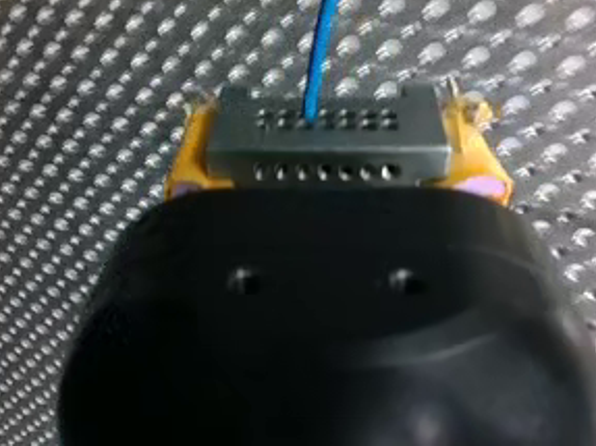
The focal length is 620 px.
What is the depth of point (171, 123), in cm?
36.0
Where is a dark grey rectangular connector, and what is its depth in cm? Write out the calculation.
Pixel: (374, 142)
Endpoints: (210, 138), (445, 135)
Span in pixels = √((445 − 210)² + (138 − 135)²) = 235 px
True span ≈ 4.7 cm
Depth = focal length × true span ÷ span in pixels = 620 × 4.7 ÷ 235 = 12.4 cm
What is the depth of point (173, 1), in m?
0.326
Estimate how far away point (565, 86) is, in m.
0.276
